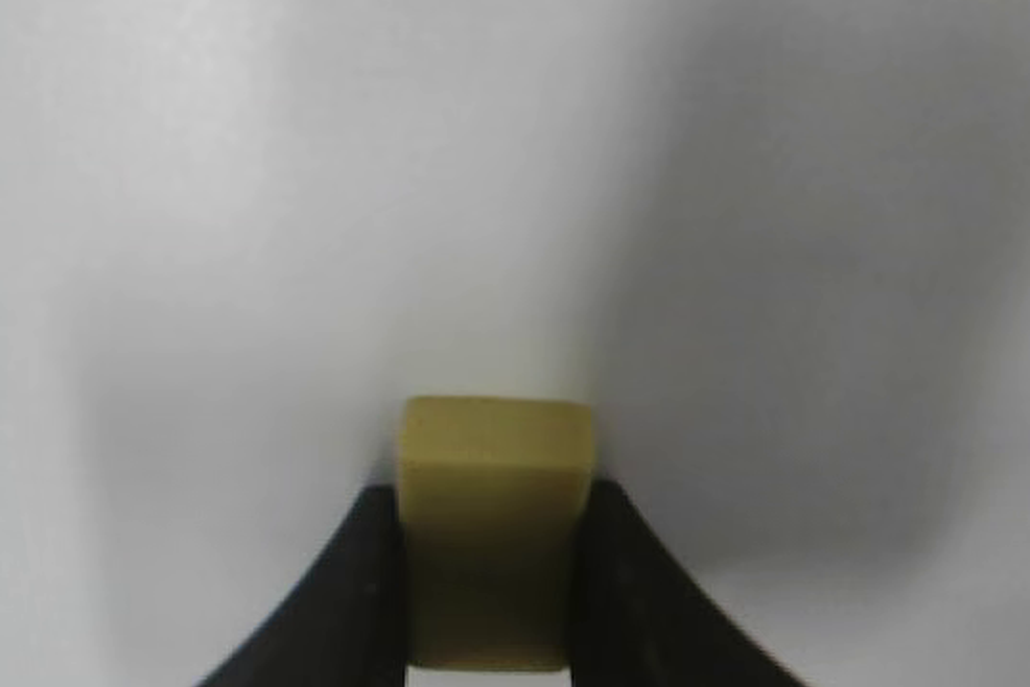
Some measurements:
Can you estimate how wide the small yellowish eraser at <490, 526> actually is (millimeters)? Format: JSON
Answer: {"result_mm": 19}
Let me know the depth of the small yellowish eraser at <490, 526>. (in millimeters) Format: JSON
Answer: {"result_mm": 105}
